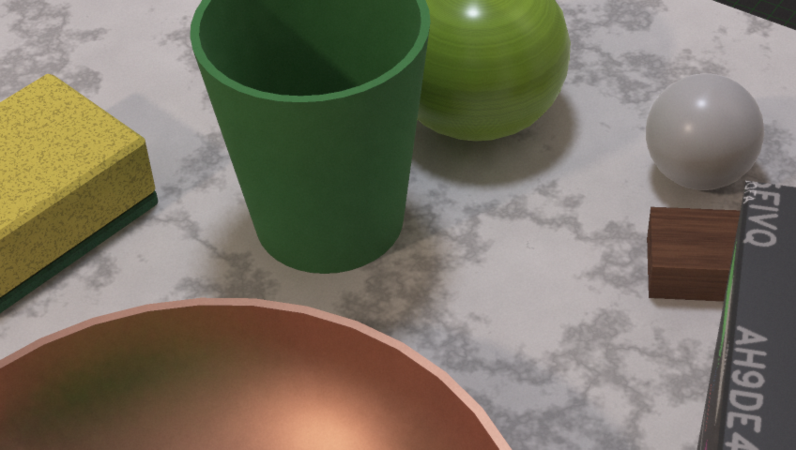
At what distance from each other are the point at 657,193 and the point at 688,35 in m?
0.096

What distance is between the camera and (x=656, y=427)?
19.13 inches

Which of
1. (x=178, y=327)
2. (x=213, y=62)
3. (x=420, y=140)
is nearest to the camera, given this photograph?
(x=178, y=327)

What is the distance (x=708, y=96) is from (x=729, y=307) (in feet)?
0.918

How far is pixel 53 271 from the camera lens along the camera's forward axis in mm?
540

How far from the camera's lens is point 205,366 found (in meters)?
0.475

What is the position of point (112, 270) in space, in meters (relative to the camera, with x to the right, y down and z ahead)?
(-0.104, 0.016, 0.543)

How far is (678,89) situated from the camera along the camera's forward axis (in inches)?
21.30

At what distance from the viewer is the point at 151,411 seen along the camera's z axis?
47.4 centimetres

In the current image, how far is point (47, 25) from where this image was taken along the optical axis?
2.115 feet

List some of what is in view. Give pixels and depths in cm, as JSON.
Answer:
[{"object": "ball", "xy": [704, 131], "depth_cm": 53.1}]

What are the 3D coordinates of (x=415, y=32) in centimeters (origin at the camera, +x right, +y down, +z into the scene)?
(0.6, -6.5, 50.3)

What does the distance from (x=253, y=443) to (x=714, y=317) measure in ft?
0.543

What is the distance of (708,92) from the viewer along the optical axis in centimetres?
53.5

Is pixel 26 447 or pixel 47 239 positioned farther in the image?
pixel 47 239

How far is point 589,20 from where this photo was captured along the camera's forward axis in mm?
634

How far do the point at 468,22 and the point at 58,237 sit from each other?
16.6 centimetres

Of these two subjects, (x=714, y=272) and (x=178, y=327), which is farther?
(x=714, y=272)
